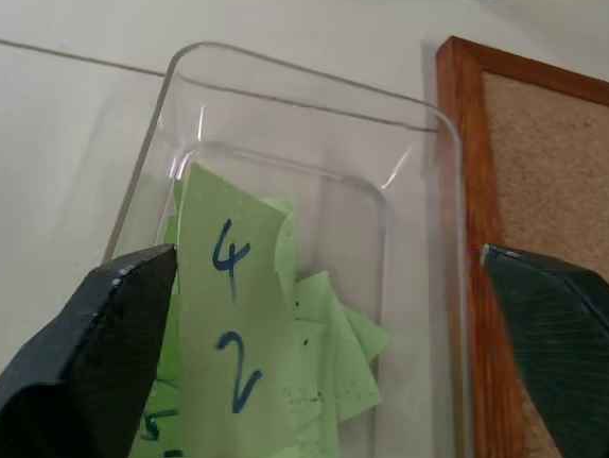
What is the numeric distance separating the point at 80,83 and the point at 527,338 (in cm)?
21.0

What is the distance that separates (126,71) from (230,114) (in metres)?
0.058

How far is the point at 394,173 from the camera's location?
0.211 meters

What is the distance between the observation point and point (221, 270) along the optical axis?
0.133 meters

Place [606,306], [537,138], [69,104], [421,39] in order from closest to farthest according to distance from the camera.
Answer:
[606,306] < [69,104] < [537,138] < [421,39]

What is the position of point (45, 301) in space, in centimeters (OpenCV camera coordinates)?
(-9.8, 2.7, 15.4)

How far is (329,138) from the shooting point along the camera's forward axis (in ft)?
0.690

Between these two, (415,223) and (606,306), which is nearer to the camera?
(606,306)

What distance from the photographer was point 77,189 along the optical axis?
175 millimetres

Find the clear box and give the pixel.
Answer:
[303,162]

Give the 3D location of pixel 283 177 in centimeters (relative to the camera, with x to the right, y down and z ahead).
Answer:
(-1.0, -2.4, 19.4)

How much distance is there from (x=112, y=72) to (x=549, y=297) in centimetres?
20.8

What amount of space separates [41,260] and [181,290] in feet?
0.264

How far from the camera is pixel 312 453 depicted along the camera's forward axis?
5.47 inches

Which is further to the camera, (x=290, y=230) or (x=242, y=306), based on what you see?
(x=290, y=230)

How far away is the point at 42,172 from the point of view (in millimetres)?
174

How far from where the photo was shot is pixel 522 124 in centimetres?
23.6

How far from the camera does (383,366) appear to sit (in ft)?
0.563

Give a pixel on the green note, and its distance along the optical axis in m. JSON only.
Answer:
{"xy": [230, 343], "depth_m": 0.130}
